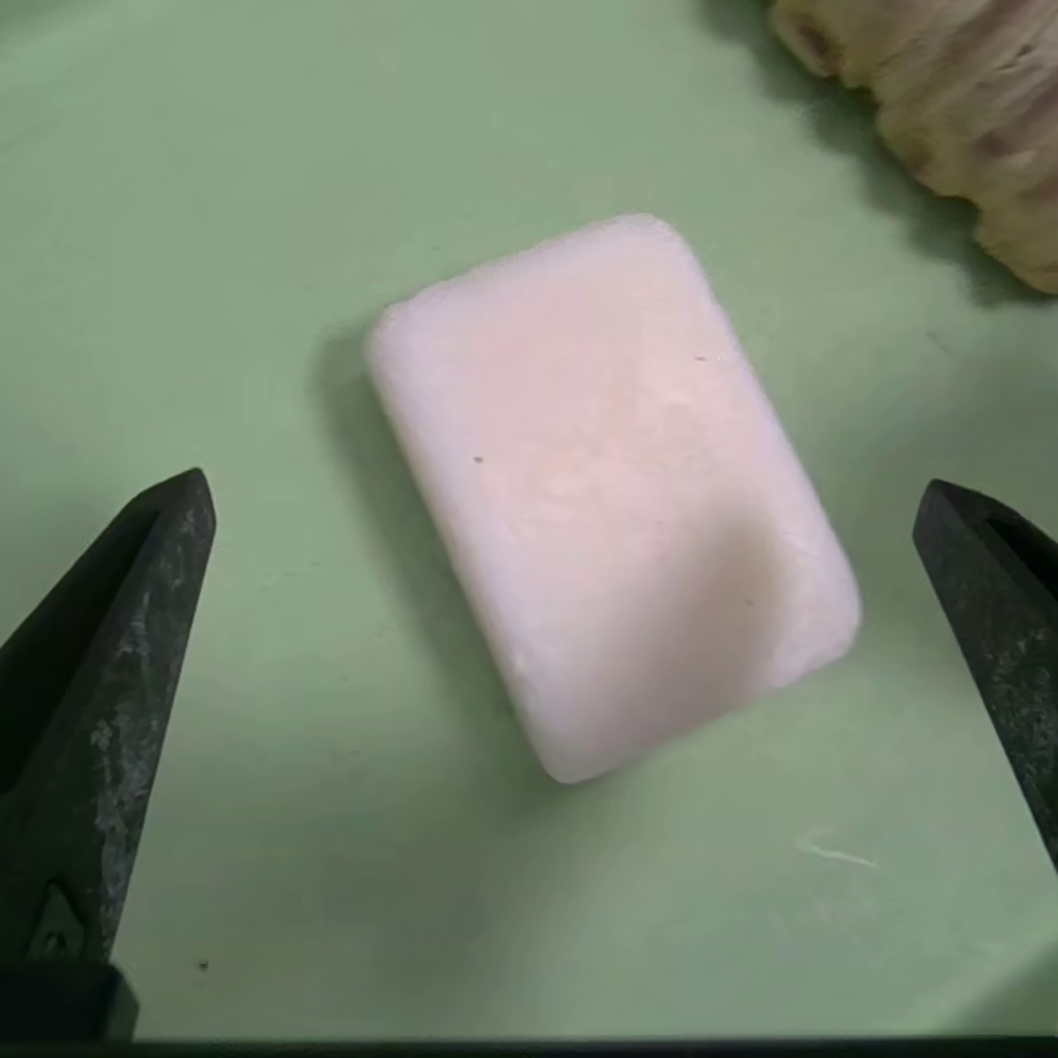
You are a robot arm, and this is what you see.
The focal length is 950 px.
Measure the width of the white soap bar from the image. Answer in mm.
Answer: 59 millimetres.
